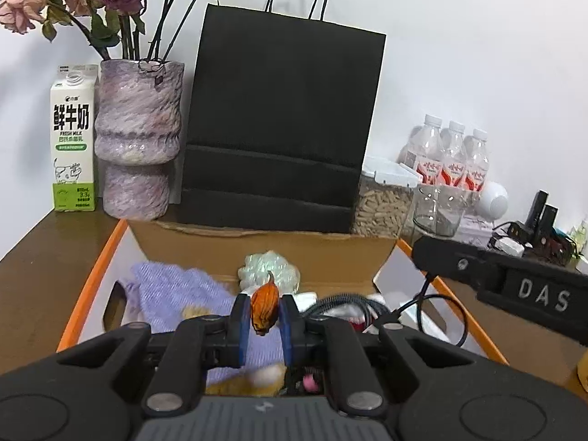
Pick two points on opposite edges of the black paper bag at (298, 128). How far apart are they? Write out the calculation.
Physical span ≈ 25.2 cm
Edge pixels: (190, 111), (367, 139)
Apparent span = √((367 - 190)² + (139 - 111)²) = 179 px
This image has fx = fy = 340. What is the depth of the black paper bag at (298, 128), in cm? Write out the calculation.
Distance = focal length × physical span / apparent span = 340 × 25.2 / 179 = 47.9 cm
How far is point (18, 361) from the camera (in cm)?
22.6
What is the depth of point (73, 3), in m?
0.373
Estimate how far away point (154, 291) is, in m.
0.268
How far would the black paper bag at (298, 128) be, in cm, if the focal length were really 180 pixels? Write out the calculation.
Distance = focal length × physical span / apparent span = 180 × 25.2 / 179 = 25.3 cm
